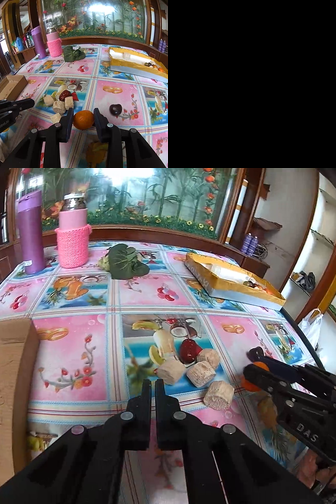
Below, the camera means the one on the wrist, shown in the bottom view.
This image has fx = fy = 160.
Less than 300 cm between the lens and point (239, 258)? Reply YES or NO.
Answer:
YES
the depth at the orange at (247, 386)? Answer in a sentence.
Answer:
The z-distance from the camera to the orange at (247, 386) is 15.7 cm.
which of the pink bottle at (73, 237) and point (76, 383) does the camera see from farther away
Answer in a sentence.
Answer:
Looking at the pink bottle at (73, 237) and point (76, 383), the one further back is the pink bottle at (73, 237).
What's the camera's distance to point (209, 241)? Answer in a sentence.
Answer:
The camera is separated from point (209, 241) by 117.8 cm.
